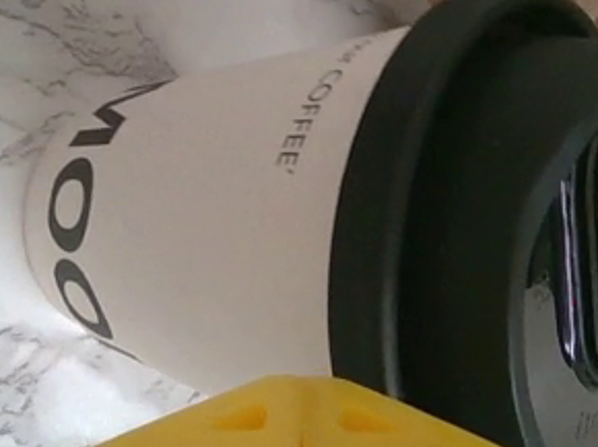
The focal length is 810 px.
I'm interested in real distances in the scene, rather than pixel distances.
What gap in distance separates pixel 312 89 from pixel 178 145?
0.099ft

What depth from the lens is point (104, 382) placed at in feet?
0.673

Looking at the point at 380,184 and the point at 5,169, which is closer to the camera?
the point at 380,184

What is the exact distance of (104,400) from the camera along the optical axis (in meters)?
0.206

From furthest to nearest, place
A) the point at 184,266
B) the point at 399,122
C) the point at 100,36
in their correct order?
the point at 100,36 > the point at 184,266 > the point at 399,122

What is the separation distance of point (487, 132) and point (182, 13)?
0.128 meters

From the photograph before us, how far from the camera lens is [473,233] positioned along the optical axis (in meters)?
0.100

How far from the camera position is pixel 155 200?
137mm

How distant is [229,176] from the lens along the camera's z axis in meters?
0.124

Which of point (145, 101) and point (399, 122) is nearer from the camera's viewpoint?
point (399, 122)

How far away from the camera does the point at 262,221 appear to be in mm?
115

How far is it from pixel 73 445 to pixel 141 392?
2.2 centimetres

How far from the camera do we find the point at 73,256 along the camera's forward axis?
16.1 cm

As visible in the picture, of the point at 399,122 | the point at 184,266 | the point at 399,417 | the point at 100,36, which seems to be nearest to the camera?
the point at 399,417

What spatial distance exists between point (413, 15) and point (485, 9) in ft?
0.602

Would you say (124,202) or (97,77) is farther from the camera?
(97,77)

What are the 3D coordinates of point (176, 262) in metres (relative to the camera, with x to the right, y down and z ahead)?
(-0.020, 0.006, 0.131)

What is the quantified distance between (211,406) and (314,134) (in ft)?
0.145

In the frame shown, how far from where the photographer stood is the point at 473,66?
114 mm

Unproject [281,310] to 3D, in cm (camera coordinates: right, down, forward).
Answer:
(-0.2, 1.2, 11.0)

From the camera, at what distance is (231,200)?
121 millimetres

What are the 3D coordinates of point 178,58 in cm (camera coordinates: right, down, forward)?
(-3.2, -4.4, 21.2)

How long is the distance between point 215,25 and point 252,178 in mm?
114
